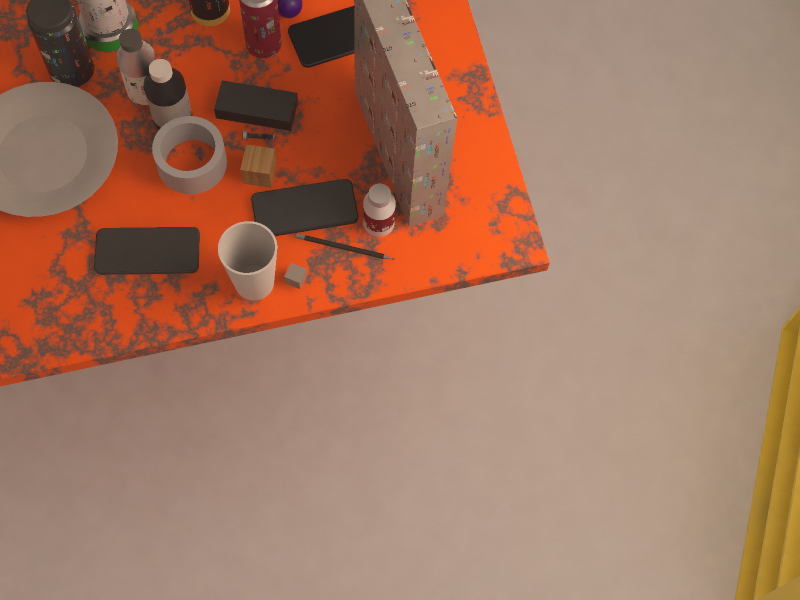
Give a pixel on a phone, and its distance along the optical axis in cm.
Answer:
[147,250], 173.2 cm

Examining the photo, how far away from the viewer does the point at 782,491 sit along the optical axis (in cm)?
227.0

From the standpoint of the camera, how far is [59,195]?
1759 mm

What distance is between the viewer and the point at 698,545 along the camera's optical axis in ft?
7.795

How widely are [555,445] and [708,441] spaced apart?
30.0cm

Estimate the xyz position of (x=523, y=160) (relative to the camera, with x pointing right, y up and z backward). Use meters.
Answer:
(0.263, 0.297, -2.681)

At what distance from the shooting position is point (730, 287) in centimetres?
258.2

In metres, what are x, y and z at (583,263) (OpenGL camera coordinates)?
(0.378, 0.075, -2.593)

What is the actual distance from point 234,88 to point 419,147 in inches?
15.05

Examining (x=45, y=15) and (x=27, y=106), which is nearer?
(x=45, y=15)

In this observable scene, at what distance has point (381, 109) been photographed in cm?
169.0

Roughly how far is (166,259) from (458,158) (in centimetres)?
43.9

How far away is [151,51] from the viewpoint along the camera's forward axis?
173.8 cm

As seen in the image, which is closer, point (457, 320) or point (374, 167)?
point (374, 167)

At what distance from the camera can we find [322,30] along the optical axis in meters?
1.877

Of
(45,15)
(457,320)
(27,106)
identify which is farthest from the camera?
(457,320)

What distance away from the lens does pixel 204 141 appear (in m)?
1.805

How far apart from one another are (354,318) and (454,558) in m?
0.518
